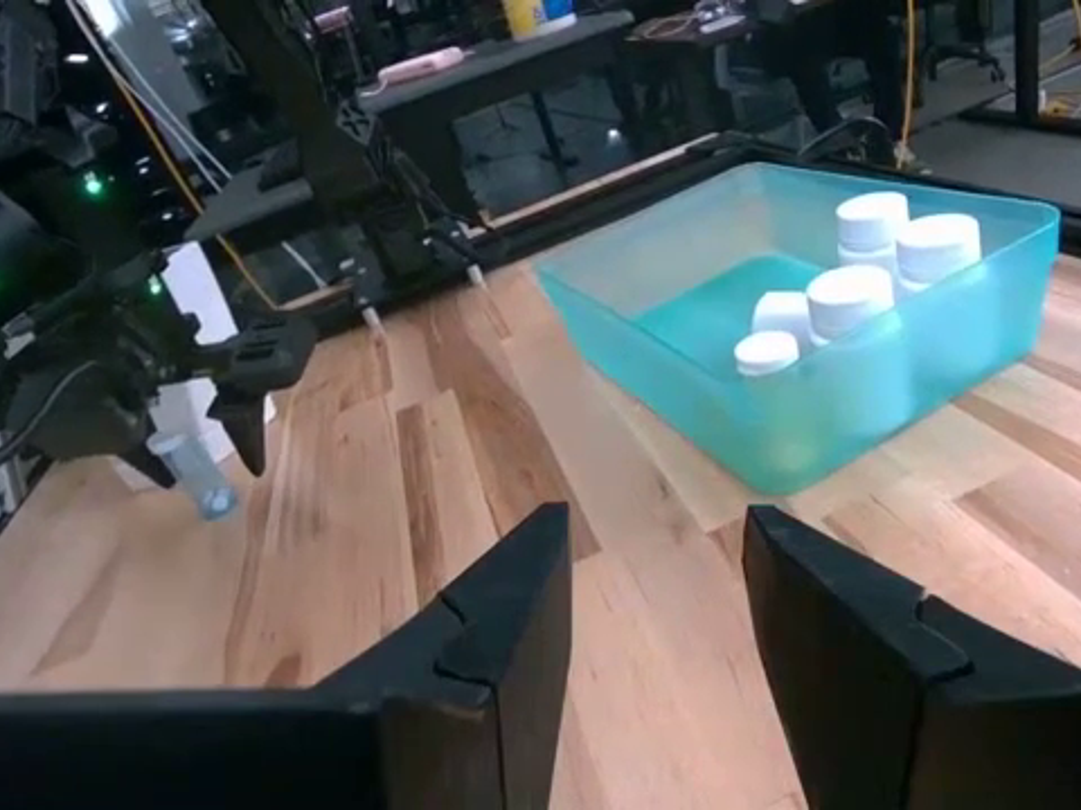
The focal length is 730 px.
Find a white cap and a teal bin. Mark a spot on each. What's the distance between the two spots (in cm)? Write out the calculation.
White cap: at (937, 239), depth ≈ 33.2 cm
Teal bin: at (658, 282), depth ≈ 53.9 cm
Offset across the image ≈ 11.3 cm
Depth offset = 53.9 - 33.2 = 20.7 cm
Distance = √(offset across the image² + depth offset²) = √(11.3² + 20.7²) = 23.6 cm
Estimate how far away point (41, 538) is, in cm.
52.8
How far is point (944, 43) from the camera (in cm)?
354.4
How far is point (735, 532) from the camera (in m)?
0.32
